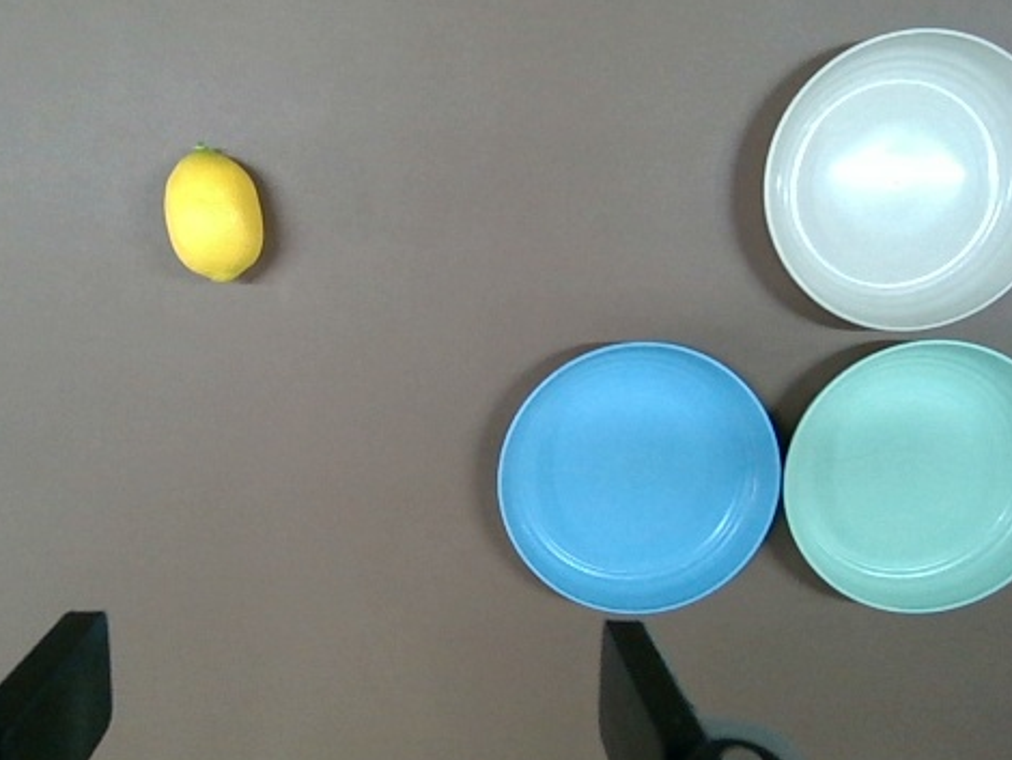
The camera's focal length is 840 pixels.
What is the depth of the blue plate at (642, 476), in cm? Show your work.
Actual span ≈ 20.0 cm
Edges: (498, 480), (780, 480)
Apparent span = 780 - 498 = 282 px
Depth = focal length × actual span / apparent span = 840 × 20.0 / 282 = 59.6 cm
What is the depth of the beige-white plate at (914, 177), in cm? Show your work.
Actual span ≈ 20.0 cm
Edges: (915, 31), (915, 330)
Apparent span = 330 - 31 = 299 px
Depth = focal length × actual span / apparent span = 840 × 20.0 / 299 = 56.2 cm
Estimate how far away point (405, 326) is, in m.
0.60
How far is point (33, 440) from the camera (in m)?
0.62
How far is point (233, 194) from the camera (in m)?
0.54
